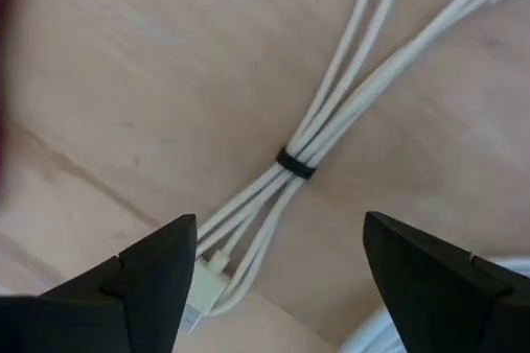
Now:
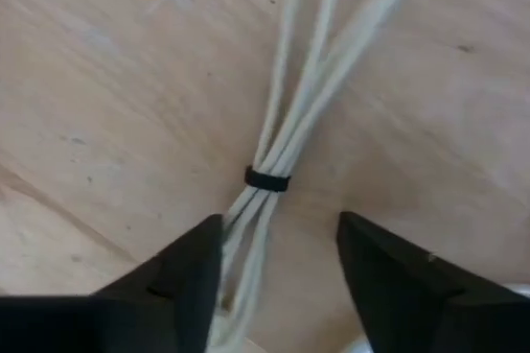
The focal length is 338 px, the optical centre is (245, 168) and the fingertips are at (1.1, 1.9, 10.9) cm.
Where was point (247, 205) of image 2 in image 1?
[268, 184]
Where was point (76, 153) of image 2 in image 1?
[125, 136]
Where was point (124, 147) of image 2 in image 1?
[172, 132]
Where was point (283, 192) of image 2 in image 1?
[308, 177]
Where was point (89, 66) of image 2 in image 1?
[143, 57]
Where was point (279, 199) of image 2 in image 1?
[303, 182]
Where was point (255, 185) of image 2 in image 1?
[283, 164]
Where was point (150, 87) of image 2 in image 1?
[198, 75]
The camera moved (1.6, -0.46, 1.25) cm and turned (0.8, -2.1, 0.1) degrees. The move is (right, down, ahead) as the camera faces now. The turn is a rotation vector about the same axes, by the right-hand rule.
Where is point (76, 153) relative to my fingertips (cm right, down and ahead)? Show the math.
Same point in image 1: (125, 136)
Lens distortion: small
Without the rotation = (125, 136) rotated by (-0.8, 2.1, -0.1) degrees = (139, 141)
Shift in x = 139 − 76 = 63 px
Pixels from centre = 139 − 245 = -106 px
Depth = (focal length × move right − pixels from centre × move ahead) / shift = (338 × 1.6 − (-106) × 1.25) / 63 = (540.8 − (-132.5)) / 63 = 673.3 / 63 = 10.7 cm
Right of the camera = (x − centre x) × depth / focal length = (76 − 245) × 10.7 / 338 = -5.3 cm
Down from the camera = (y − centre y) × depth / focal length = (153 − 168) × 10.7 / 338 = -0.5 cm
Offset = (right, down, depth) − fingertips = (-5.3, -0.5, 10.7) − (1.1, 1.9, 10.9) = (-6.4, -2.4, -0.2) cm
Between the fingers? no
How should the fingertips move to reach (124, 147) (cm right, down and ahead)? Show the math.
Same point in image 1: (172, 132)
Lens distortion: small
Without the rotation = (172, 132) rotated by (-0.8, 2.1, -0.1) degrees = (185, 137)
Shift in x = 185 − 124 = 61 px
Pixels from centre = 185 − 245 = -60 px
Depth = (focal length × move right − pixels from centre × move ahead) / shift = (338 × 1.6 − (-60) × 1.25) / 61 = (540.8 − (-75)) / 61 = 615.8 / 61 = 10.1 cm
Right of the camera = (x − centre x) × depth / focal length = (124 − 245) × 10.1 / 338 = -3.6 cm
Down from the camera = (y − centre y) × depth / focal length = (147 − 168) × 10.1 / 338 = -0.6 cm
Offset = (right, down, depth) − fingertips = (-3.6, -0.6, 10.1) − (1.1, 1.9, 10.9) = (-4.7, -2.5, -0.8) cm
Between the fingers? no
